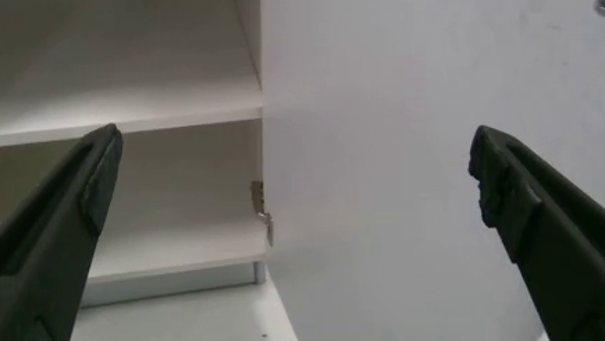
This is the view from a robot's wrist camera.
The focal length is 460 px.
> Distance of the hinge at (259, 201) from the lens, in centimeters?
67.9 centimeters
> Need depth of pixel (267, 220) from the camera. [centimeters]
64.7 centimeters
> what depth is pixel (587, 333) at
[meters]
0.082 meters
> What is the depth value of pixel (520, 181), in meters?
0.102 meters
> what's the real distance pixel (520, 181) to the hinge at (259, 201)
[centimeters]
58.9 centimeters
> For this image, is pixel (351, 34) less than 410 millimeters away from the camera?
yes
